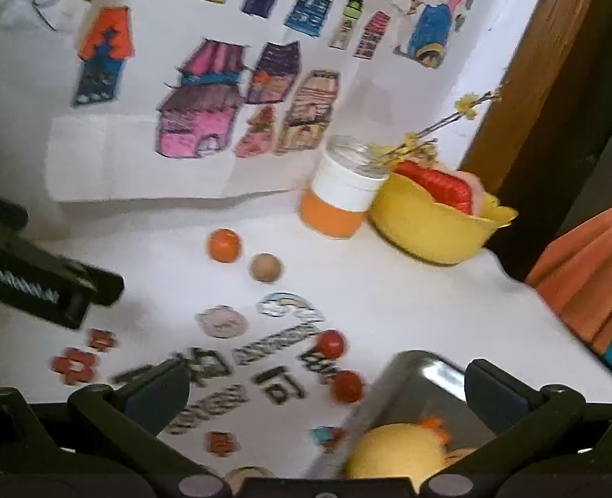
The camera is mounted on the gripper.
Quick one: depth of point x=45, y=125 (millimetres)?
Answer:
Around 270 millimetres.
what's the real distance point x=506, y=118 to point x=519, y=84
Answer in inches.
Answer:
It's about 2.4 inches.
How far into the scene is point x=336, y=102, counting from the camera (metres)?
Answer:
Depth: 0.476 metres.
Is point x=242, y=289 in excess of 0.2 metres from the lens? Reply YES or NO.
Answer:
YES
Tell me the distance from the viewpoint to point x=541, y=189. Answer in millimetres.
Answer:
Maybe 766 millimetres.
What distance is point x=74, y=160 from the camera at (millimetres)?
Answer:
About 295 millimetres.
